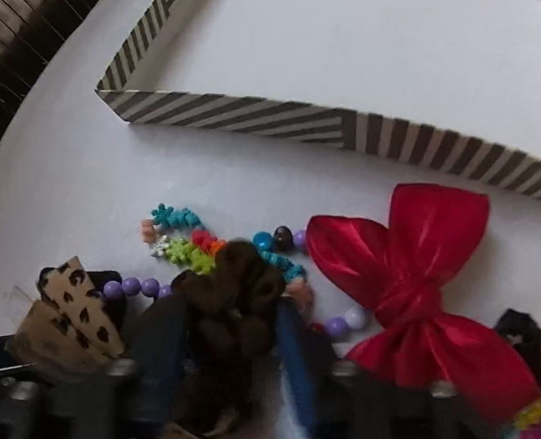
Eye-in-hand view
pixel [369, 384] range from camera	73 mm
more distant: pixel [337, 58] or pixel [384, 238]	Pixel [337, 58]
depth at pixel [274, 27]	202 mm
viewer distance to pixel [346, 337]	133 mm
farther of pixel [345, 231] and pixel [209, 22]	Pixel [209, 22]
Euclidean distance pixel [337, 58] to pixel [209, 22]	108 mm
